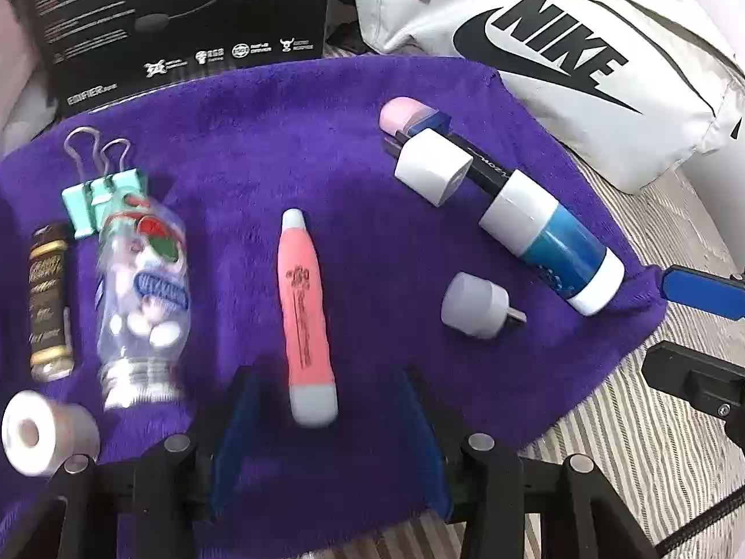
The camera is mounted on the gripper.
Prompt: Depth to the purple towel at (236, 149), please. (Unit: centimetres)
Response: 17.9 centimetres

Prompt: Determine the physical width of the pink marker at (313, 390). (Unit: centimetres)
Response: 1.5 centimetres

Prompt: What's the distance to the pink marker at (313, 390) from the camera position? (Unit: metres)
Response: 0.117 metres

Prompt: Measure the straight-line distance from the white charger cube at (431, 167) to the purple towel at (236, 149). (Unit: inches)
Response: 4.1 inches

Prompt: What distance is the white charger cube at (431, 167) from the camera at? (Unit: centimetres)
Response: 15.7 centimetres

